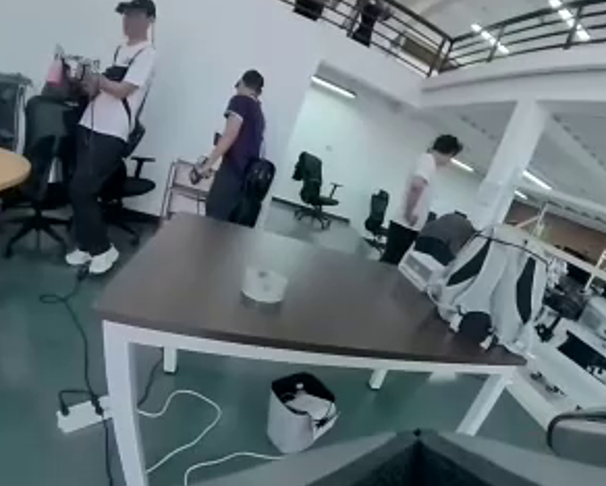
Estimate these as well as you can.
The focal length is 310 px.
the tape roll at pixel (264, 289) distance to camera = 825 mm
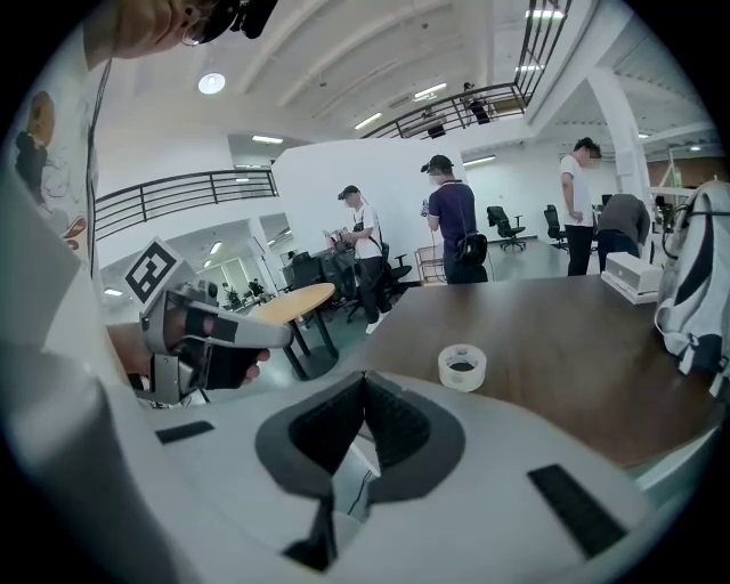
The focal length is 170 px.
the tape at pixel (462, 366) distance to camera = 396 mm
